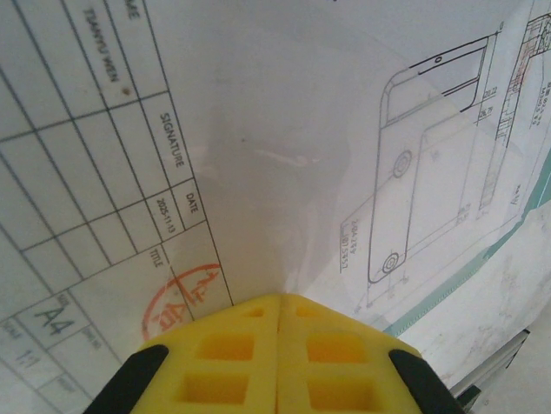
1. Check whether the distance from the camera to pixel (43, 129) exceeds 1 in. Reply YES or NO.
YES
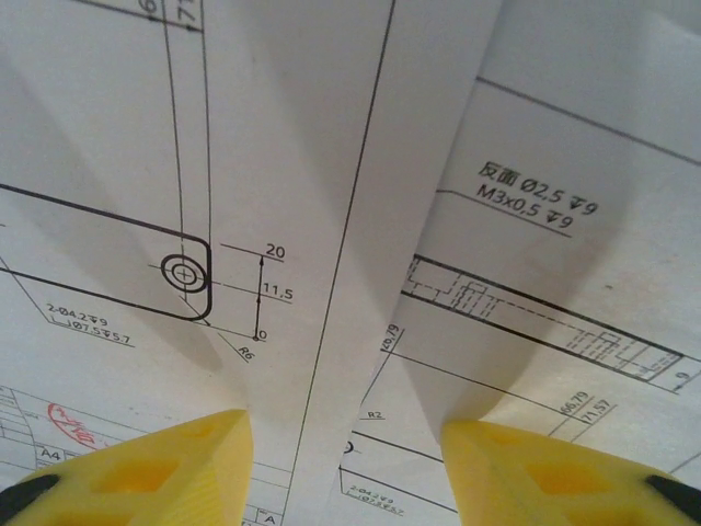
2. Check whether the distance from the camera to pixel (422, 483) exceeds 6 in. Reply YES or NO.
NO
